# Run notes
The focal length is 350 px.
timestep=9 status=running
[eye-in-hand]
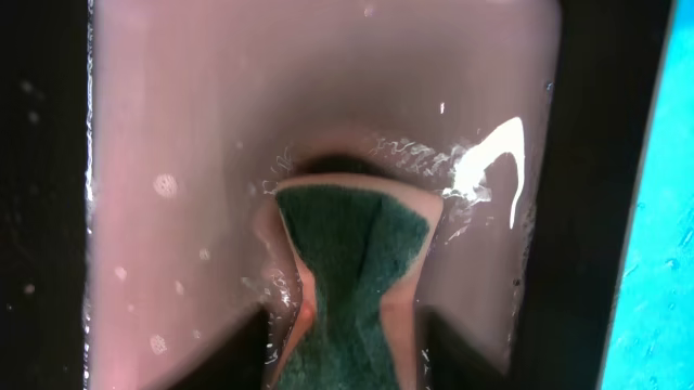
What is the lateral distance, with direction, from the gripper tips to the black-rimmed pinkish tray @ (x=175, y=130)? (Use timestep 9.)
6.8 cm to the left
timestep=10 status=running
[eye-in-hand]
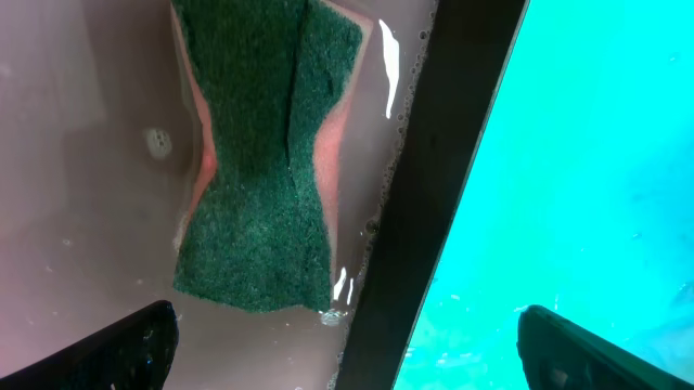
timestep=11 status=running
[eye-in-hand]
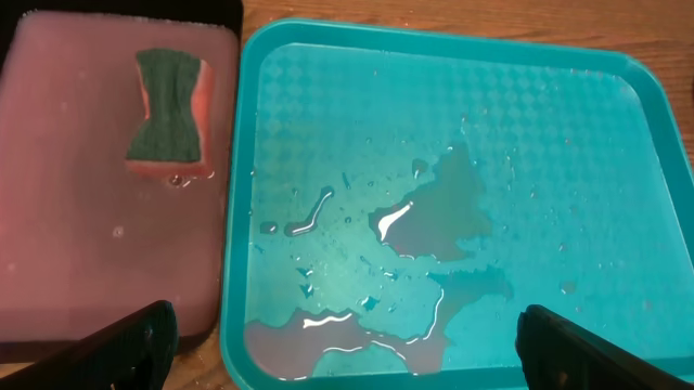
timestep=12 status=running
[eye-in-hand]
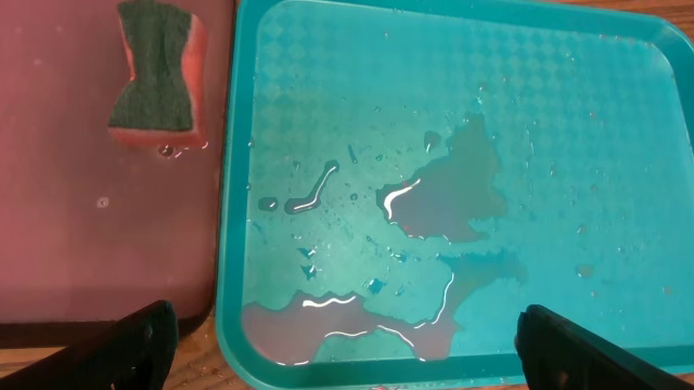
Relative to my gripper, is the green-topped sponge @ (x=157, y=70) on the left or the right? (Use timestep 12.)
left
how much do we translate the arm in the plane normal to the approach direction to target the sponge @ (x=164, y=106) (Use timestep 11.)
13.0 cm to the left and 2.0 cm up
